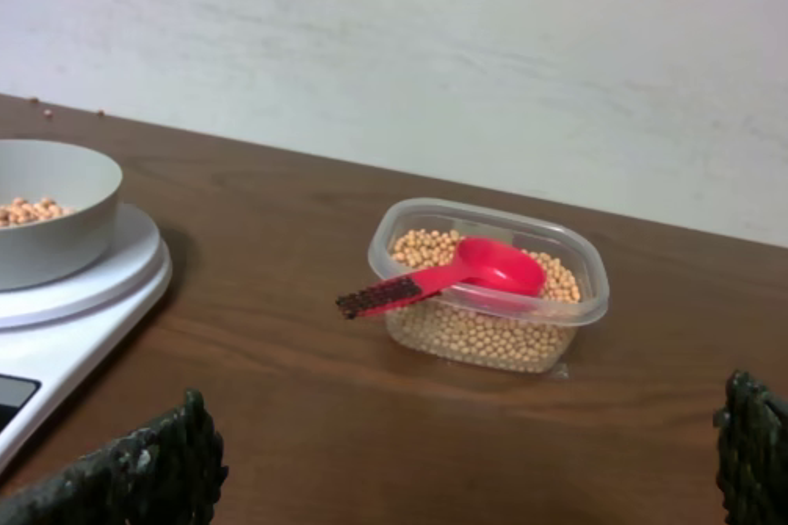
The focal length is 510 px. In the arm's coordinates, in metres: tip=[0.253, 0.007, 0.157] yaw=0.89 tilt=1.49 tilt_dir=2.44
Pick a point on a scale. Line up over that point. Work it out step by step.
Scale: pixel (43, 331)
Going straight down, the gripper lands: below the picture
Gap right in the picture ~ -0.207 m
Gap up in the picture ~ 0.154 m
Picture right, in the arm's axes = (cos(yaw), sin(yaw)) = (cos(0.89), sin(0.89)) = (0.629, 0.777)
Picture up, in the arm's axes = (-sin(yaw), cos(yaw)) = (-0.777, 0.629)
Move = gap right * picture right + gap up * picture up = -0.207 * (0.629, 0.777) + 0.154 * (-0.777, 0.629) = (-0.250, -0.064) m
Target = tip + move = (0.253, 0.007) + (-0.250, -0.064) = (0.003, -0.057) m
Distance to move = sqrt((-0.250)**2 + (-0.064)**2) = 0.258 m
Already lined up (within 0.02 m)? 0.258 >= 0.02, so no
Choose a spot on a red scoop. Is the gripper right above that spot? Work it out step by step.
Red scoop: pixel (491, 265)
Going straight down, the gripper lands: below the picture
Gap right in the picture ~ 0.039 m
Gap up in the picture ~ 0.239 m
Picture right, in the arm's axes = (cos(yaw), sin(yaw)) = (cos(0.89), sin(0.89)) = (0.629, 0.777)
Picture up, in the arm's axes = (-sin(yaw), cos(yaw)) = (-0.777, 0.629)
Move = gap right * picture right + gap up * picture up = 0.039 * (0.629, 0.777) + 0.239 * (-0.777, 0.629) = (-0.161, 0.181) m
Target = tip + move = (0.253, 0.007) + (-0.161, 0.181) = (0.092, 0.188) m
Distance to move = sqrt((-0.161)**2 + 0.181**2) = 0.242 m
Lined up (within 0.02 m)? 0.242 >= 0.02, so no
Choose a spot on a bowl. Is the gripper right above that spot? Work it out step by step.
Bowl: pixel (21, 254)
Going straight down, the gripper lands: below the picture
Gap right in the picture ~ -0.214 m
Gap up in the picture ~ 0.160 m
Picture right, in the arm's axes = (cos(yaw), sin(yaw)) = (cos(0.89), sin(0.89)) = (0.629, 0.777)
Picture up, in the arm's axes = (-sin(yaw), cos(yaw)) = (-0.777, 0.629)
Move = gap right * picture right + gap up * picture up = -0.214 * (0.629, 0.777) + 0.160 * (-0.777, 0.629) = (-0.259, -0.066) m
Target = tip + move = (0.253, 0.007) + (-0.259, -0.066) = (-0.006, -0.059) m
Distance to move = sqrt((-0.259)**2 + (-0.066)**2) = 0.267 m
Lined up (within 0.02 m)? 0.267 >= 0.02, so no
